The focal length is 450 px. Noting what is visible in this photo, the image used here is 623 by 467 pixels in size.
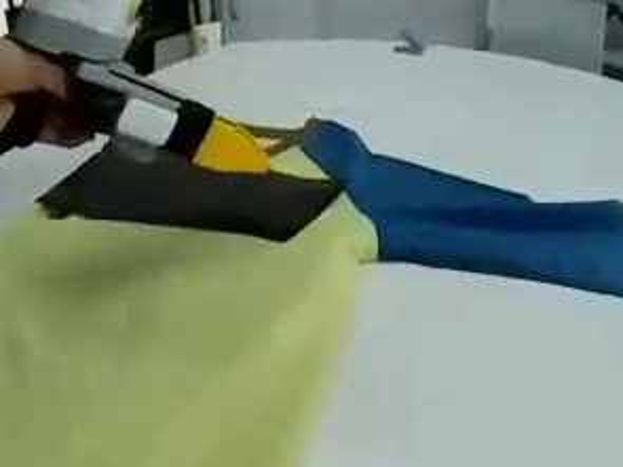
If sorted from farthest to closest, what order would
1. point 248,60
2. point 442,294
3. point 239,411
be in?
point 248,60 → point 442,294 → point 239,411

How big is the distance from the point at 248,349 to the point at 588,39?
6.373 ft

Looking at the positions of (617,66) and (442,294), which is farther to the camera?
(617,66)

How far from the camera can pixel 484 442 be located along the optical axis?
0.575ft

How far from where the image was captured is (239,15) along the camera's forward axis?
2.707 m

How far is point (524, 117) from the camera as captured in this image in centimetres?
54.9

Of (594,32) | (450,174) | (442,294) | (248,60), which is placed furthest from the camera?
(594,32)

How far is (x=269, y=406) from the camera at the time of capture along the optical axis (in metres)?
0.198

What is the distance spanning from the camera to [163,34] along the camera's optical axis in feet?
8.211

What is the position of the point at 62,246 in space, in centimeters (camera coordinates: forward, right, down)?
(34.3, -21.3, 0.4)

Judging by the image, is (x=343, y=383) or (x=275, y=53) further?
(x=275, y=53)

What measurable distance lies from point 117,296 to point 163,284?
34mm

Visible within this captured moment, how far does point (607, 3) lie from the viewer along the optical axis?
1748mm

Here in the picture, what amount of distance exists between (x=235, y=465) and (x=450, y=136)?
42.1 cm

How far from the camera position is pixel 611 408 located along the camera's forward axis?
17.9 cm

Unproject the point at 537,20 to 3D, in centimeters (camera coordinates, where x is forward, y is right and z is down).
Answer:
(158.4, 93.8, -95.1)

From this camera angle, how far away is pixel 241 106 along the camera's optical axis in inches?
24.67

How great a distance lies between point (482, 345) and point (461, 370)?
0.023m

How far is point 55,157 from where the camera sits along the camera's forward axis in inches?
22.22

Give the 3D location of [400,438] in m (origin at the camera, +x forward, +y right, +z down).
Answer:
(0.183, 0.040, 0.091)

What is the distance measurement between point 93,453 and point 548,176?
0.432 metres

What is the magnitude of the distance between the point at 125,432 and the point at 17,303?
0.167 m

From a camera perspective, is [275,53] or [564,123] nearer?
[564,123]
